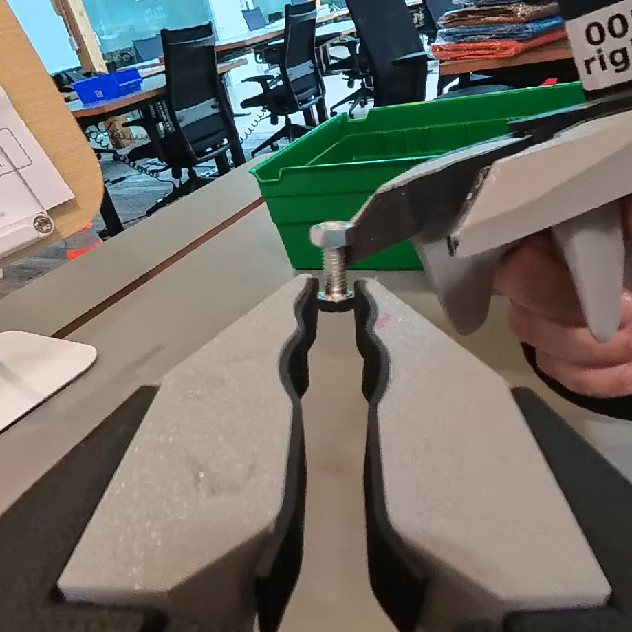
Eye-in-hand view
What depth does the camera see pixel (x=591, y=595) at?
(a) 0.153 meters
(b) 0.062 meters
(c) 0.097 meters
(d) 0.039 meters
b
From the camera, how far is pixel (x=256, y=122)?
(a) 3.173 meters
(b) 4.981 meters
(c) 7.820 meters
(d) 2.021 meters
b
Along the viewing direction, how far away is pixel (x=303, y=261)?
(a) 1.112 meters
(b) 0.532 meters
b
